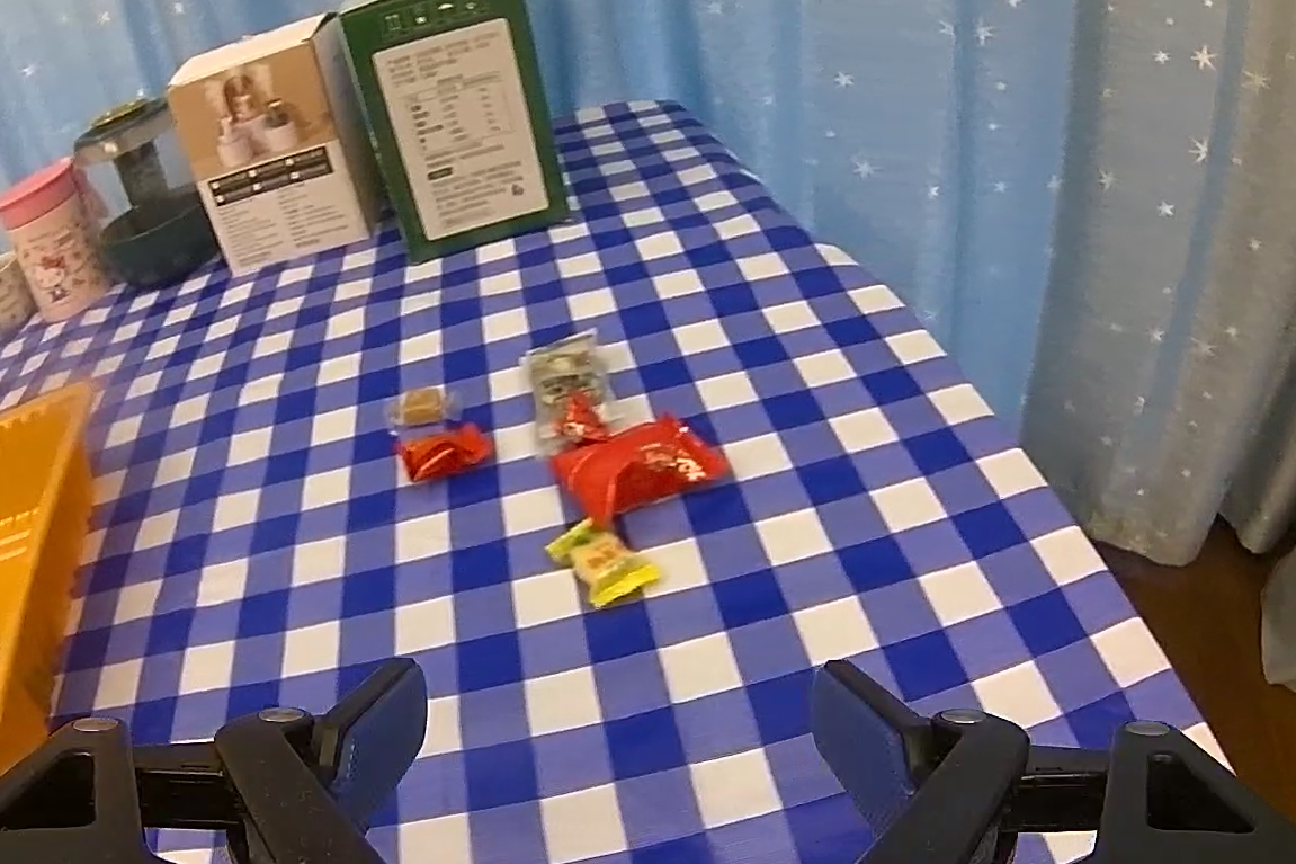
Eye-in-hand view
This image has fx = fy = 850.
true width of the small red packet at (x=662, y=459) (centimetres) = 3.5
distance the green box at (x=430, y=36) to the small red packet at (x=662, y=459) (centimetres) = 34.5
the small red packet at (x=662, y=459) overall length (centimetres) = 6.8
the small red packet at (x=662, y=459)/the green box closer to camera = small red packet
